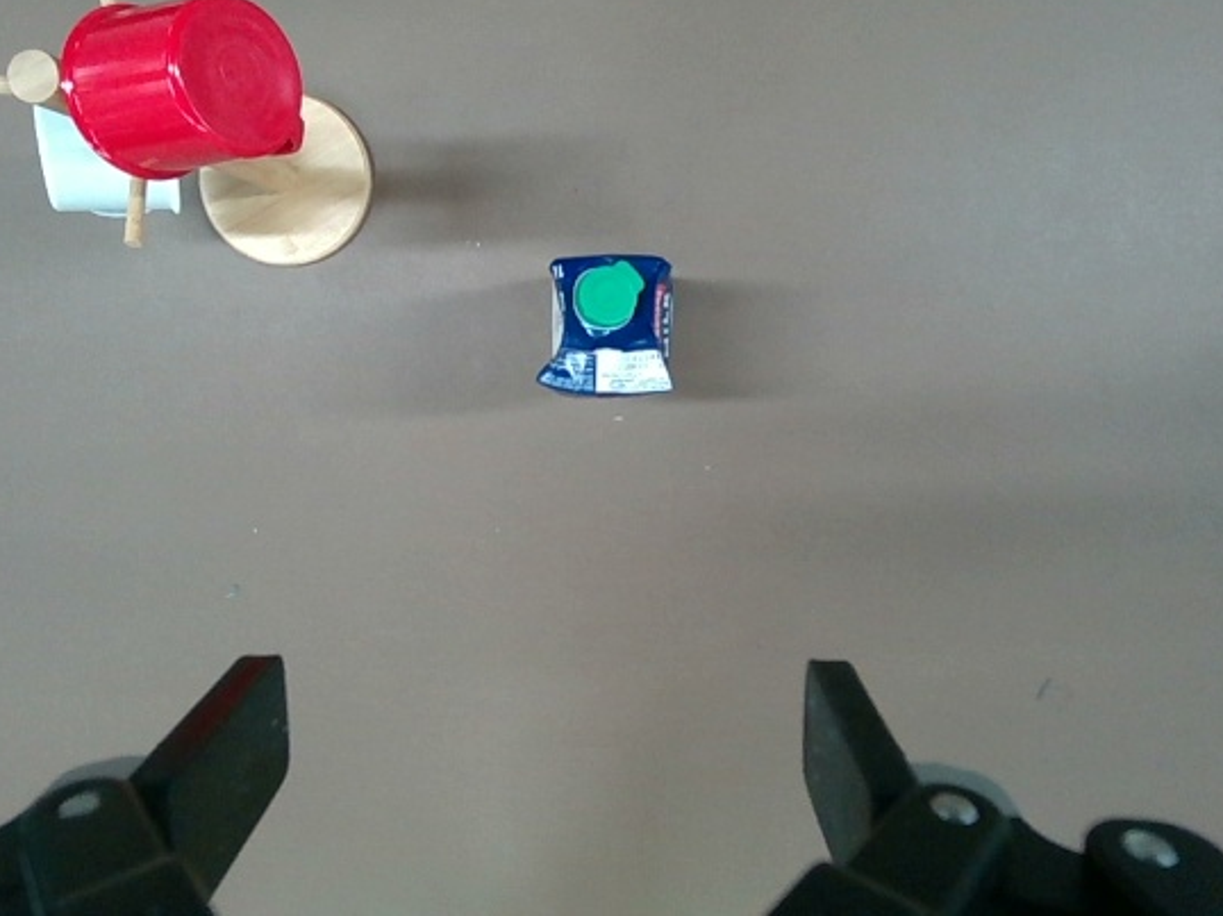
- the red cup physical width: 2.6 inches
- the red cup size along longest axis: 3.9 inches
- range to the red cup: 13.9 inches
